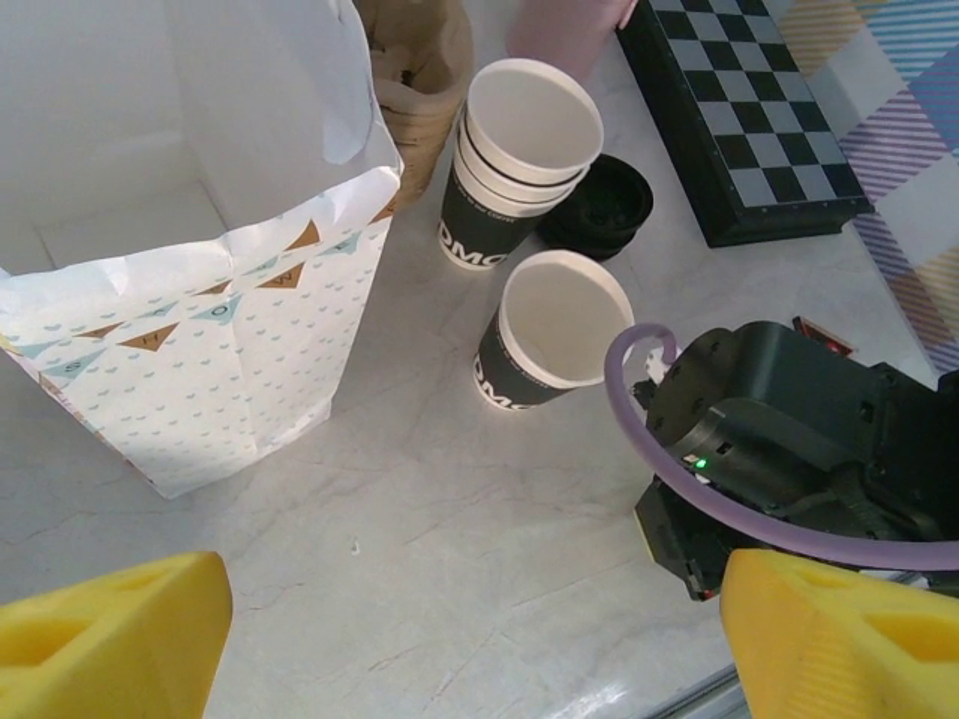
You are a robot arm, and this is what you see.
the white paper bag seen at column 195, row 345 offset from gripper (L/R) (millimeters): left by 92
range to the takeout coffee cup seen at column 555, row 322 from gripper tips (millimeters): 294
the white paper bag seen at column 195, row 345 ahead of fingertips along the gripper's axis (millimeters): 110
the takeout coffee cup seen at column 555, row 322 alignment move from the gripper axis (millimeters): right by 53 / down by 70
